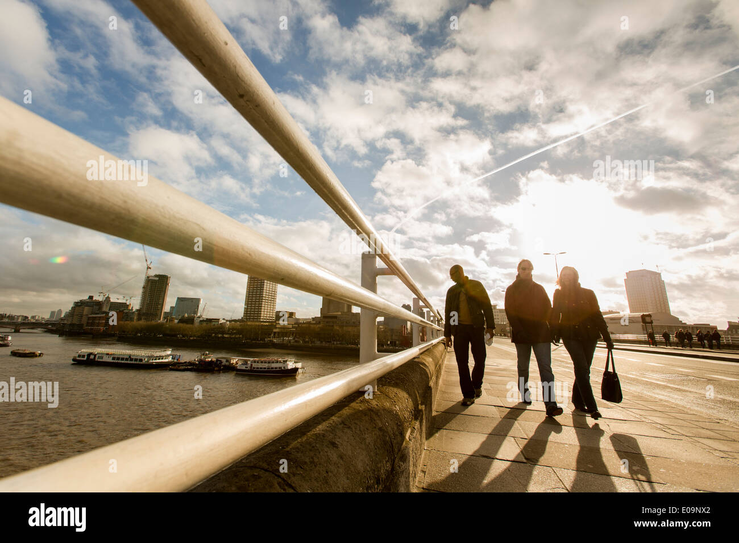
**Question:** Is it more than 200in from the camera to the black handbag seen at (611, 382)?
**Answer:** nope

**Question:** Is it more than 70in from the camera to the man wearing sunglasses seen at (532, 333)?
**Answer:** yep

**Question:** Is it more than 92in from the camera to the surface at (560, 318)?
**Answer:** yep

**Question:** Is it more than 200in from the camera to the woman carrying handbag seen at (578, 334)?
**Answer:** nope

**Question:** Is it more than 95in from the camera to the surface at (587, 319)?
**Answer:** yep

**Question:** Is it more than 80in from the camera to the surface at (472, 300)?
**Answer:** yep

